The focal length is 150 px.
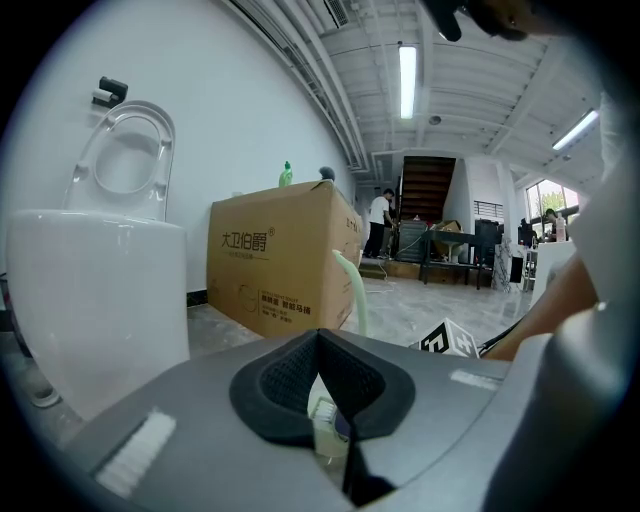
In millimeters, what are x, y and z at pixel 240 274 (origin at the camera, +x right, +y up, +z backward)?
(-374, -93, -659)

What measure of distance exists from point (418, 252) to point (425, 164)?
2.244 meters

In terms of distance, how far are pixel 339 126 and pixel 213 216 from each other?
2643mm

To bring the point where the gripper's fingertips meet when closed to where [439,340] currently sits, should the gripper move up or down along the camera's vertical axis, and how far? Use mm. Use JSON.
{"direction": "down", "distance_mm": 64}

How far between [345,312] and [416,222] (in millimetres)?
2827

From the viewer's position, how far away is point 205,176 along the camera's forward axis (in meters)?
0.746

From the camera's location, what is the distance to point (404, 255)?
2803mm

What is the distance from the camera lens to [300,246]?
523 mm

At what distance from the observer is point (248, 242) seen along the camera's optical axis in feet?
2.060

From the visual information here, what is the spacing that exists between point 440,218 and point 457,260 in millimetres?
2088

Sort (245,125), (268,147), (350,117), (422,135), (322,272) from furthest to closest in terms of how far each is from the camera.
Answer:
1. (422,135)
2. (350,117)
3. (268,147)
4. (245,125)
5. (322,272)

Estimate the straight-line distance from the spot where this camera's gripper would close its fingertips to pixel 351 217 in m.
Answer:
0.615

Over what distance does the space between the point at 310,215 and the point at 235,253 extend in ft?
1.409

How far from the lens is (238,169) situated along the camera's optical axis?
3.132 feet

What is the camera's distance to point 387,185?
4320 mm

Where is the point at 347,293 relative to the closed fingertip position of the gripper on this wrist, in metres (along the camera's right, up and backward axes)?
(0.123, -0.132, -0.591)

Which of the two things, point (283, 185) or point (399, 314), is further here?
point (399, 314)

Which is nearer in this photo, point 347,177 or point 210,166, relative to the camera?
point 210,166

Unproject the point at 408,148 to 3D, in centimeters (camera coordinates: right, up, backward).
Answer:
(184.8, 222.6, -250.2)

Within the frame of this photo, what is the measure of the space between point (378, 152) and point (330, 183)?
10.738 feet

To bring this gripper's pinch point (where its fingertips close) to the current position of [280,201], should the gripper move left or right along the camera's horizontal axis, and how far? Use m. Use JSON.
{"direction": "left", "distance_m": 0.161}

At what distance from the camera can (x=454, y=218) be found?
287.5cm

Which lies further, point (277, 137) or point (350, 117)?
point (350, 117)

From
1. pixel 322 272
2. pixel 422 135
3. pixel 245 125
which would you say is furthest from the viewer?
pixel 422 135

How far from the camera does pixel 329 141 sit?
2.320 metres

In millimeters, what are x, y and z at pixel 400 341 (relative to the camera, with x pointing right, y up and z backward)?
(389, -421, -621)

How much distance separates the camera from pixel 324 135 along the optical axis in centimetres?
212.6
